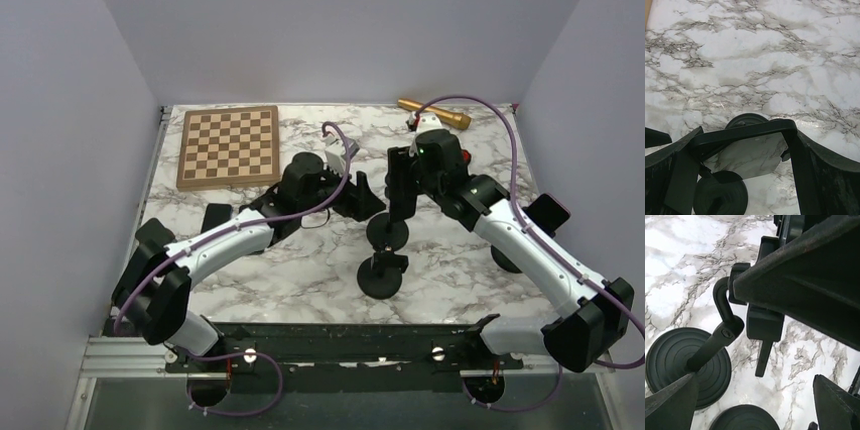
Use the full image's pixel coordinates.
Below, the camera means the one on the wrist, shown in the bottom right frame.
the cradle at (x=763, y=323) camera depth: 0.154m
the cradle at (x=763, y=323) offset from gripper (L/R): 0.005m right
